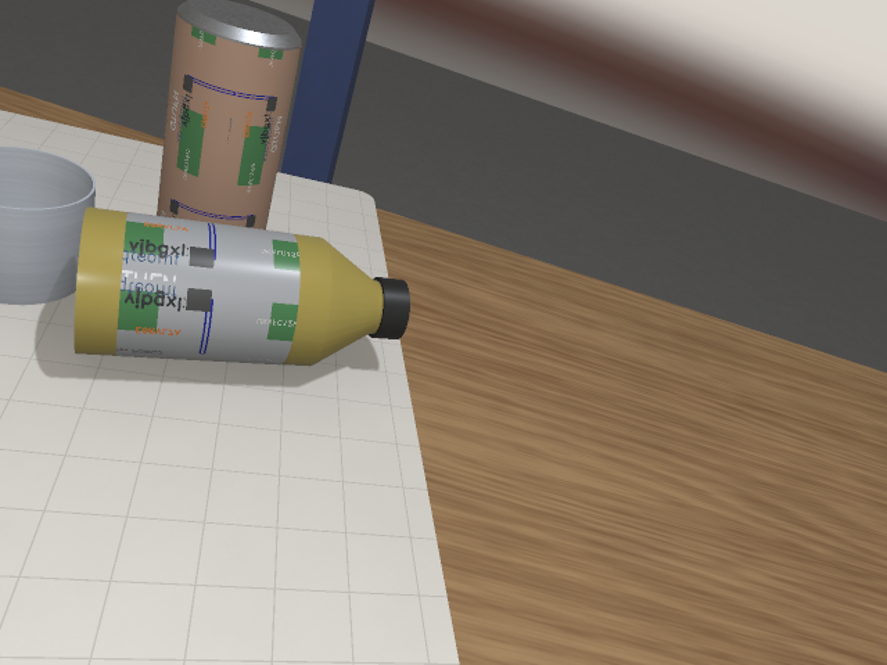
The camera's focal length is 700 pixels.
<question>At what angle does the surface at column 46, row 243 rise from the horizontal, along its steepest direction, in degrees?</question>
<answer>89</answer>
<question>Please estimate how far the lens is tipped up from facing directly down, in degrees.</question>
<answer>59</answer>
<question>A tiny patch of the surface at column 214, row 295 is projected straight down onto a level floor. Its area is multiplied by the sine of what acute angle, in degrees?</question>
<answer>31</answer>
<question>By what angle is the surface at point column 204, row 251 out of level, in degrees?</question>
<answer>24</answer>
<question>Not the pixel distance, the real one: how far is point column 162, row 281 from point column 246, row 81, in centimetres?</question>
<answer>9.3</answer>
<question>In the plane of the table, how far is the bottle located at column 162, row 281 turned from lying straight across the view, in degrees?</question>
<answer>18</answer>
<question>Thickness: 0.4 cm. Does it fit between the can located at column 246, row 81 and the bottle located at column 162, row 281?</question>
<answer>yep</answer>
